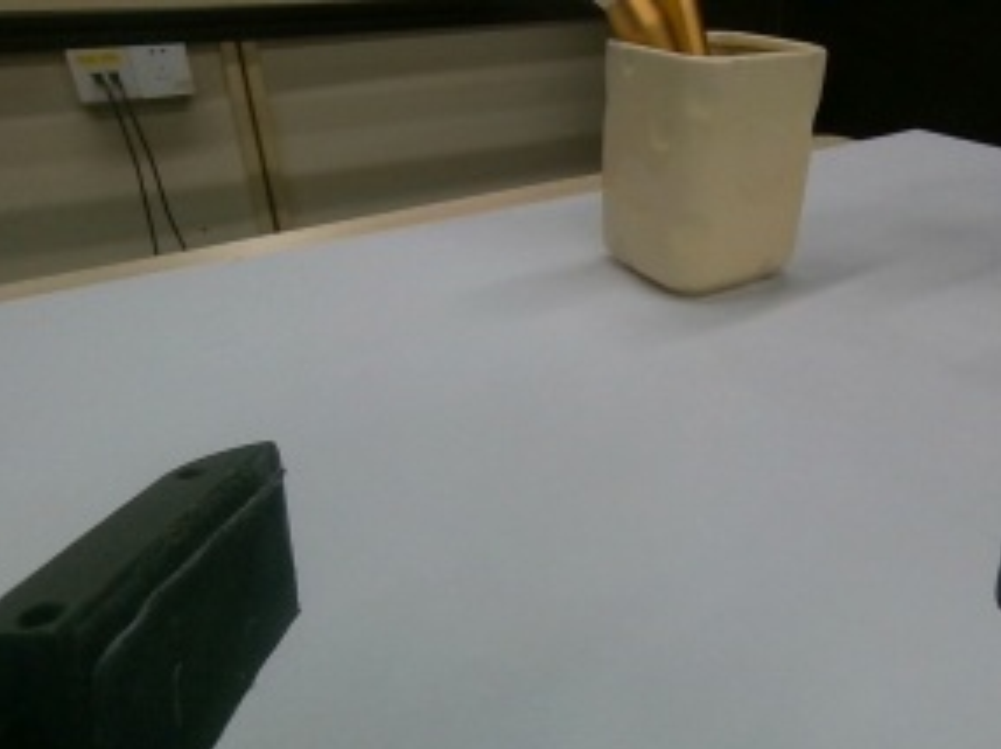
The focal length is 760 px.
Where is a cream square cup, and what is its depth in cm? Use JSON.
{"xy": [708, 131], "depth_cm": 32.5}
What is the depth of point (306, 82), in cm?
137.7
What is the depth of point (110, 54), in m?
1.161
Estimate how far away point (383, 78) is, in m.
1.457
